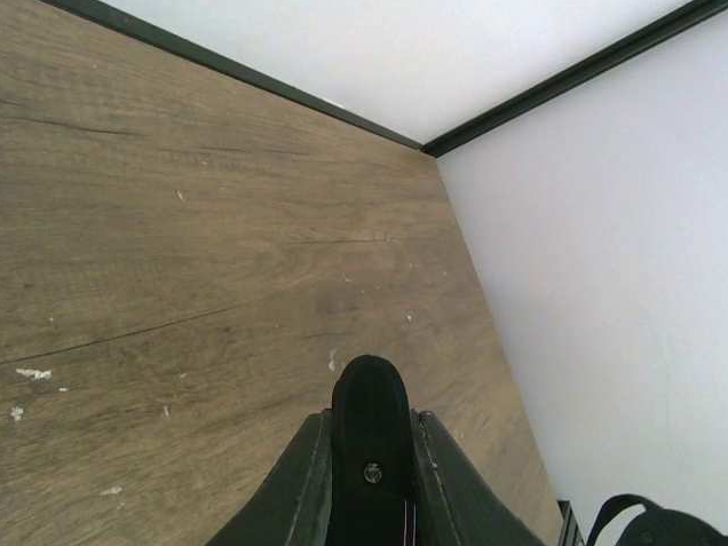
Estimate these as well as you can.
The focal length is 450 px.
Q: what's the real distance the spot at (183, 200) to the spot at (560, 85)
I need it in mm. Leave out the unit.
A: 709
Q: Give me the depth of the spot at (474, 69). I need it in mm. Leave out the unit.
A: 668
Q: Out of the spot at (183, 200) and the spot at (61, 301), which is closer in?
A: spot at (61, 301)
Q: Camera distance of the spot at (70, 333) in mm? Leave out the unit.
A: 238
